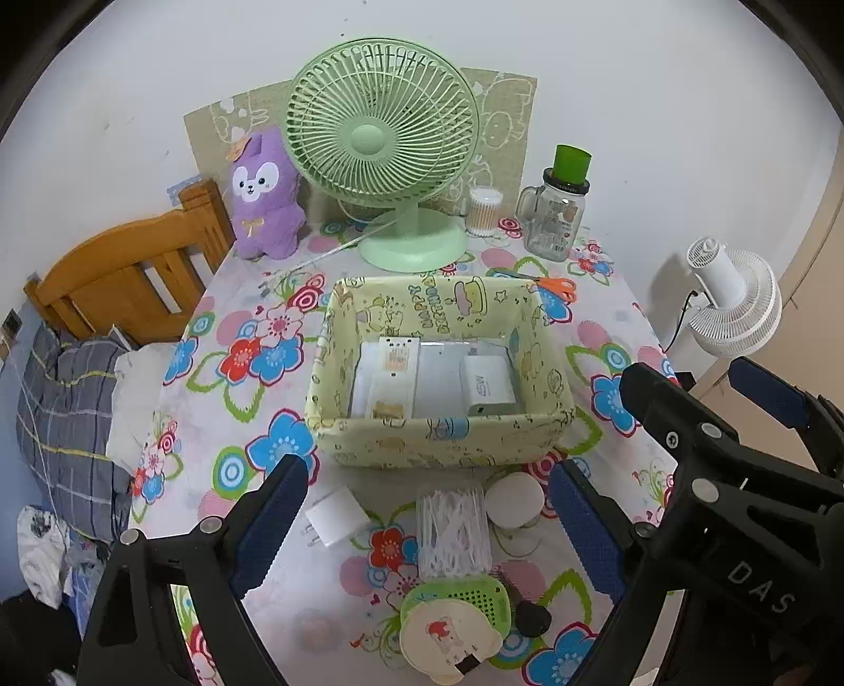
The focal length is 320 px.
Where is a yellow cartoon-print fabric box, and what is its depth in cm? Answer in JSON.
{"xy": [429, 308], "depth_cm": 32.8}
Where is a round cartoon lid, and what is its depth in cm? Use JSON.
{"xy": [447, 637], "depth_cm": 19.4}
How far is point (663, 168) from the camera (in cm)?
44.2
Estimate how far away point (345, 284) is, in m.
0.303
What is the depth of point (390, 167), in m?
0.295
